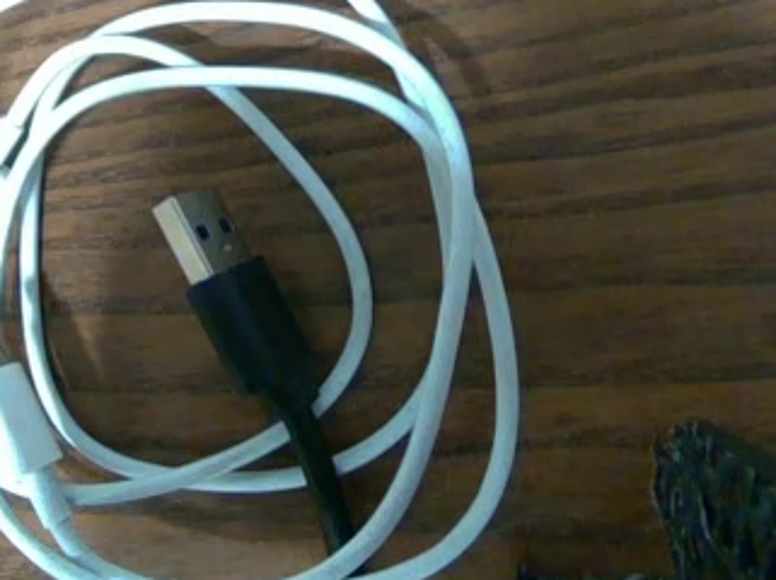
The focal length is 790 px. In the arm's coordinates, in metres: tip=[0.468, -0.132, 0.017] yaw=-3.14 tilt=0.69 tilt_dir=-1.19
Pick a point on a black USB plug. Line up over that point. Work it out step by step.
Black USB plug: at (235, 296)
Going straight down, the gripper lands at: (338, 455)
Gap right in the picture ≈ -0.014 m
Gap up in the picture ≈ 0.023 m
Picture right, in the arm's axes = (cos(yaw), sin(yaw)) = (cos(-3.14), sin(-3.14)) = (-1.000, -0.002)
Picture up, in the arm's axes = (-sin(yaw), cos(yaw)) = (0.002, -1.000)
Move = gap right × picture right + gap up × picture up = -0.014 × (-1.000, -0.002) + 0.023 × (0.002, -1.000) = (0.014, -0.023) m
New position = tip + move = (0.468, -0.132) + (0.014, -0.023) = (0.482, -0.155) m
Distance to move = √(0.014² + (-0.023)²) = 0.027 m
Lined up already (within 0.02 m)? 0.027 ≥ 0.02, so no
